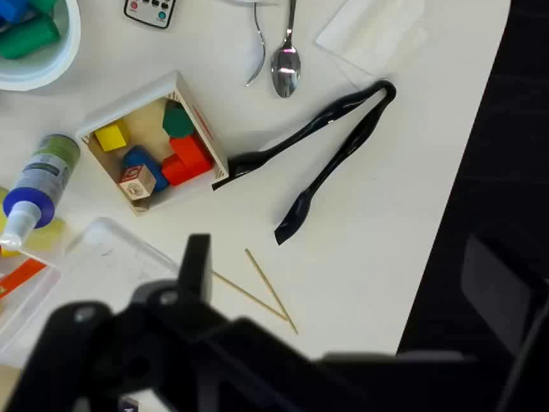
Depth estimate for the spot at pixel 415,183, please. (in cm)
70.8 cm
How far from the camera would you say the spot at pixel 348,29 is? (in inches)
22.3 in
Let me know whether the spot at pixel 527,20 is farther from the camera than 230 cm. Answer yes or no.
No
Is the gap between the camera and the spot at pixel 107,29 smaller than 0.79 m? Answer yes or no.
Yes
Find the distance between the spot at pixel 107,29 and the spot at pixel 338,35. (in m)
0.271 m
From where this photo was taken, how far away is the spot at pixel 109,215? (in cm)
65.8 cm
